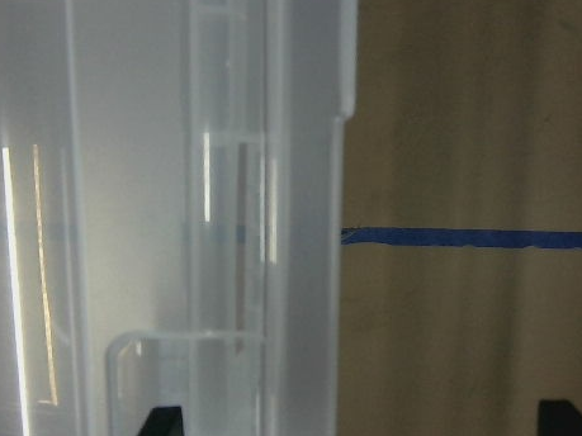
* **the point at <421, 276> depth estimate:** 32.5 cm.
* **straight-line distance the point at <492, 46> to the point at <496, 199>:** 8.1 cm.
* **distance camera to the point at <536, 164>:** 31.1 cm.
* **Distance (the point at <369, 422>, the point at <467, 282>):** 10.0 cm.
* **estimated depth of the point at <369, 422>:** 34.4 cm.
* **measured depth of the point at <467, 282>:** 32.5 cm.
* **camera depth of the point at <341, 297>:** 32.9 cm.
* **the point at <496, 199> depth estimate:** 31.5 cm.
